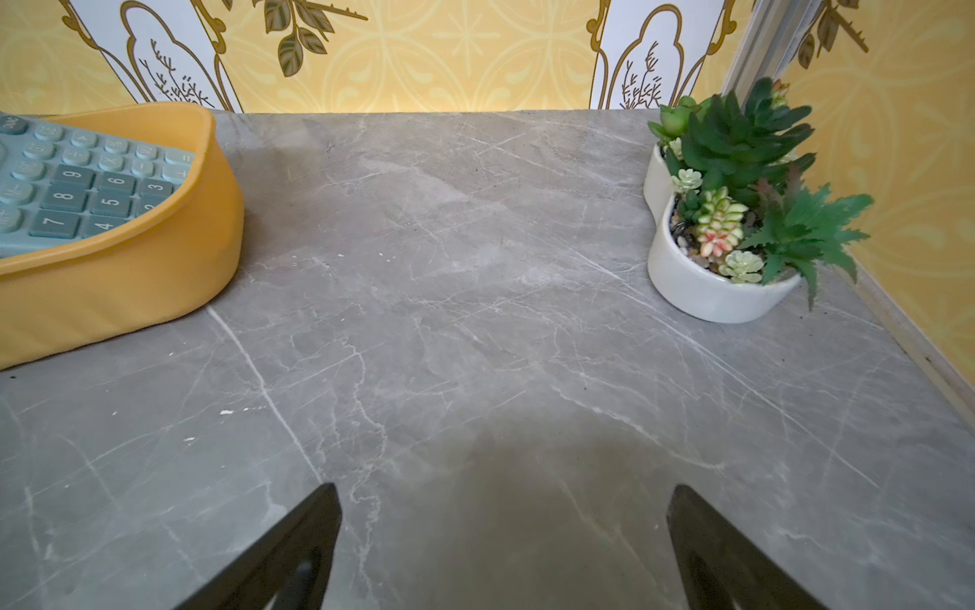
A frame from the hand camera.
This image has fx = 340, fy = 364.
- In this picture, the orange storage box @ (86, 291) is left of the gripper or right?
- Left.
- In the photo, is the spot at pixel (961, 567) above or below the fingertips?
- Below.
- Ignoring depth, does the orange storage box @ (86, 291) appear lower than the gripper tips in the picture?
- No.
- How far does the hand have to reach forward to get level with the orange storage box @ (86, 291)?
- 9.5 cm.
